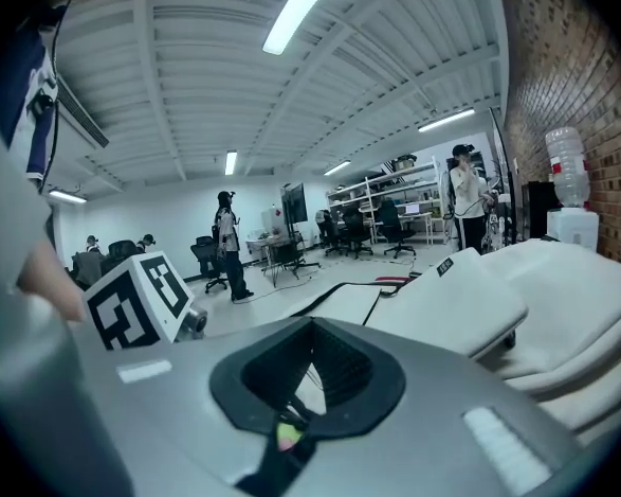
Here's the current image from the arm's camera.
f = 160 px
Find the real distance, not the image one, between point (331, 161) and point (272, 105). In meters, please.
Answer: 3.11 meters.
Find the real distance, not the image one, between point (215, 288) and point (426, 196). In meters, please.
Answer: 5.03 meters.
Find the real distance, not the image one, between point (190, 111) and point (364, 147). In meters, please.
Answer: 4.27 meters.
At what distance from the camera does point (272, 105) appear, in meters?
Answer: 1.93 meters.
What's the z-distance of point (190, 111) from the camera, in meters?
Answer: 1.54 meters.
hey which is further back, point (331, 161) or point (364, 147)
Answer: Point (331, 161).
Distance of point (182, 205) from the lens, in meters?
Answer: 3.49 meters.
